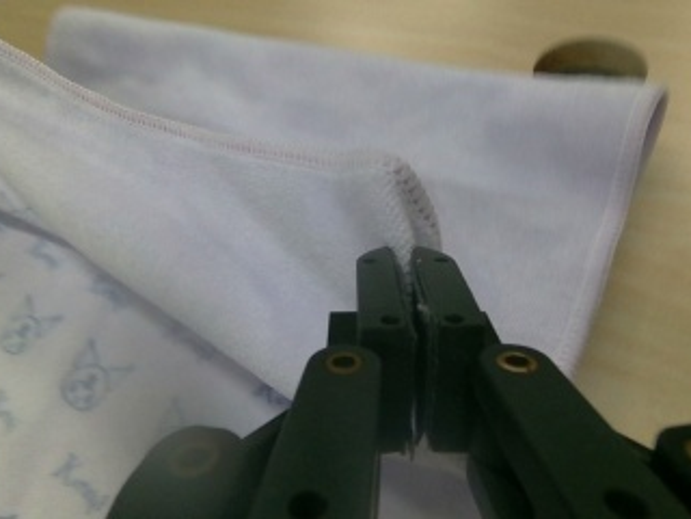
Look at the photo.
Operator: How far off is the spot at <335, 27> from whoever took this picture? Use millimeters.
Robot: 299 mm
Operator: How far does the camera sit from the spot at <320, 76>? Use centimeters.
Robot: 23.6 cm
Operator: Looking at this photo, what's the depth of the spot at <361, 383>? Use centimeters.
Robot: 6.5 cm
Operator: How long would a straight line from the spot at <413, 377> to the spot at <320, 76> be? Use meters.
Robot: 0.194 m
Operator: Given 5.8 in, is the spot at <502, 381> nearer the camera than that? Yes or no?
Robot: yes
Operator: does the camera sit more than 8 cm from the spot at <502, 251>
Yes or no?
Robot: yes
